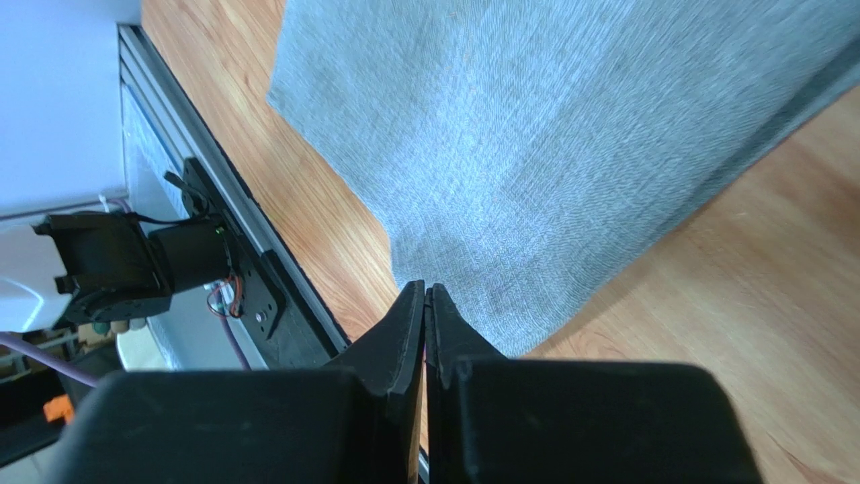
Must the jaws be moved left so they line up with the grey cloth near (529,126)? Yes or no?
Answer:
no
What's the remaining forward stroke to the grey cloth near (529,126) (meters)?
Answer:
Still 0.070 meters.
